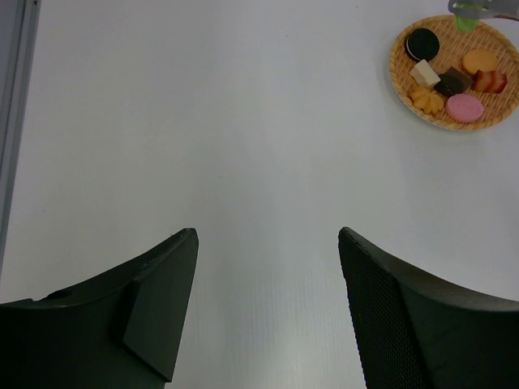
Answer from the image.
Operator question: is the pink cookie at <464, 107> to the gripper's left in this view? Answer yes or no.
No
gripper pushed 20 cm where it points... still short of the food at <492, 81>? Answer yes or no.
Yes
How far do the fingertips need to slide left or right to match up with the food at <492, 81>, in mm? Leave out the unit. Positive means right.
289
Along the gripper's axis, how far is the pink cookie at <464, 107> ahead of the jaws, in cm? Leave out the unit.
26.3
